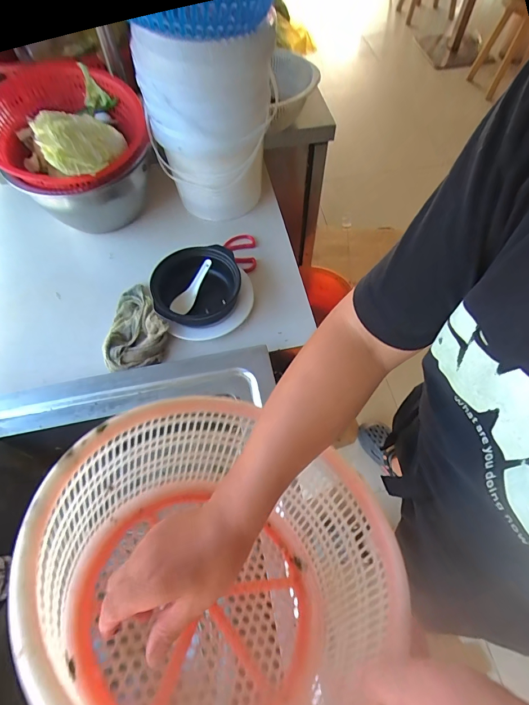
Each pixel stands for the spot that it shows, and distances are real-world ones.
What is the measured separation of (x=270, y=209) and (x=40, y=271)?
498 mm

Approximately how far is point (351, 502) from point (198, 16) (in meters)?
0.65

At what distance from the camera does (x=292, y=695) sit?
0.34 m

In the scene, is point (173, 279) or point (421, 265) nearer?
point (421, 265)

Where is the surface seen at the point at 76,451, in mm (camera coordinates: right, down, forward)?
(-162, 85, 321)

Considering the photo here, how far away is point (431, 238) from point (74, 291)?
716mm

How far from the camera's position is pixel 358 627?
1.083 feet

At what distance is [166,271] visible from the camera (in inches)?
27.91

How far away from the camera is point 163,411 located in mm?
401

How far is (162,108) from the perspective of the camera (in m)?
0.65

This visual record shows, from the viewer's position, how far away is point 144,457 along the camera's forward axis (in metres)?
0.42

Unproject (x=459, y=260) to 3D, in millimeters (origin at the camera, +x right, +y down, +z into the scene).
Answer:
(140, -66, 268)

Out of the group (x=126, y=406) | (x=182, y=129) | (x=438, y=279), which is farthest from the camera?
(x=182, y=129)

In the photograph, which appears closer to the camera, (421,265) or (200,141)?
(421,265)

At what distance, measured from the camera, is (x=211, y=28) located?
0.52m

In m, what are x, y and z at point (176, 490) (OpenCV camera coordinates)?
(-0.107, 0.169, 0.458)

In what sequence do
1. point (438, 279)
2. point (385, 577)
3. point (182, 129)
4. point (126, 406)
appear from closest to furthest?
1. point (438, 279)
2. point (385, 577)
3. point (126, 406)
4. point (182, 129)

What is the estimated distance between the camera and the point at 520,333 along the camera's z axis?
0.23 meters

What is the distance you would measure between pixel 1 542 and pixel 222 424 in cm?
41.7

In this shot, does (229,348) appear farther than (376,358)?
Yes

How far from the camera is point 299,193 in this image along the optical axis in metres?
1.11

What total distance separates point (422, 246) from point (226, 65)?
53.9 centimetres

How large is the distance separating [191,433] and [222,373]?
0.663 feet
